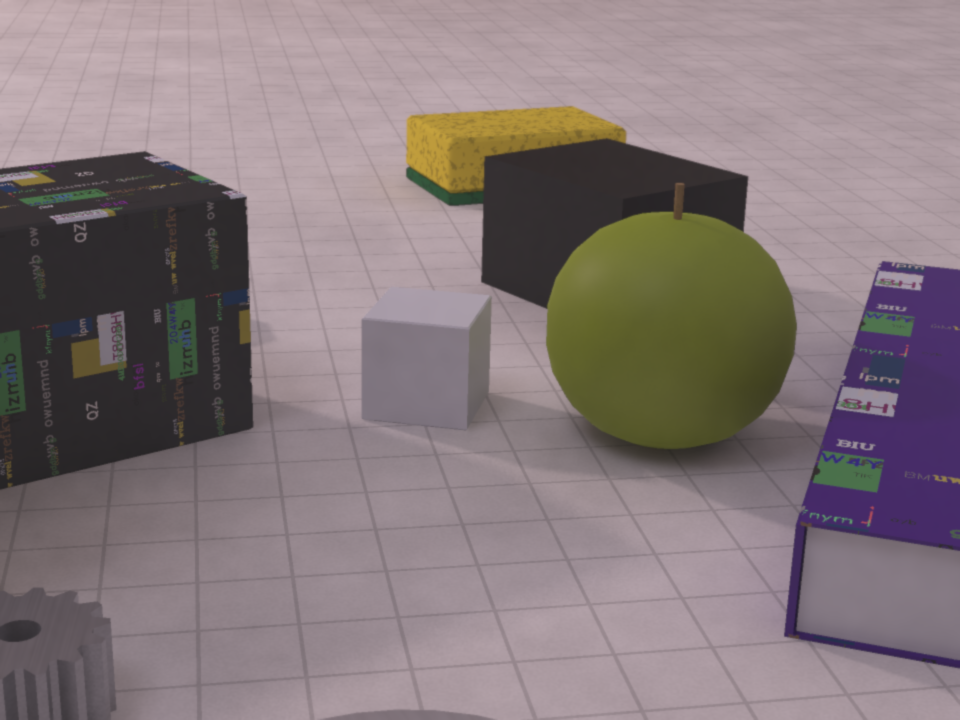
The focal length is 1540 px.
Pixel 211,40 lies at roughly 116.2 centimetres from the camera.
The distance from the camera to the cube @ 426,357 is 45.8 centimetres.
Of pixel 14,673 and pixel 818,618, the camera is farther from pixel 818,618.
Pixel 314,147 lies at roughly 82.5 centimetres from the camera.
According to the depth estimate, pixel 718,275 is 42.1 centimetres from the camera.
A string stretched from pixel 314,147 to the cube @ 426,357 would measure 39.1 centimetres.
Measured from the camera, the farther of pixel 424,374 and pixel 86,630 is pixel 424,374.
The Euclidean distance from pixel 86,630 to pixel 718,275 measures 19.8 centimetres.
